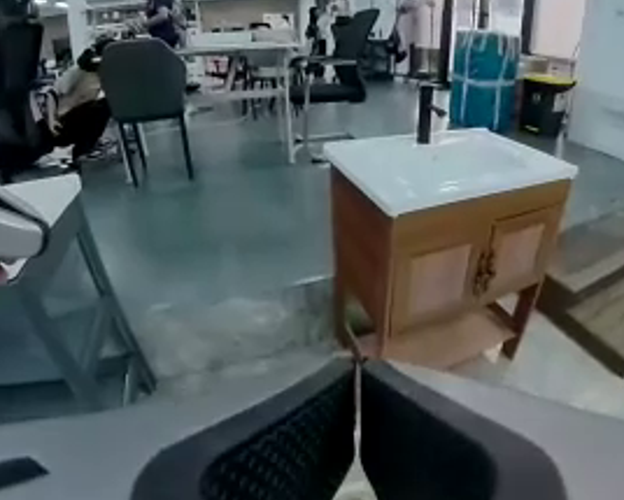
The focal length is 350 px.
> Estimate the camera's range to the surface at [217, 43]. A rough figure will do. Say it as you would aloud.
One hundred eighty-one centimetres.
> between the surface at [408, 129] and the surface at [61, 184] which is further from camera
The surface at [408, 129].
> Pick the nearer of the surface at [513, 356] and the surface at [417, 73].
The surface at [513, 356].
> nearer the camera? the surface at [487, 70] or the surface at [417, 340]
The surface at [417, 340].
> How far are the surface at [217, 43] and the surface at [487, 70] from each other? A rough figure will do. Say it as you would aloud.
Two hundred sixteen centimetres.
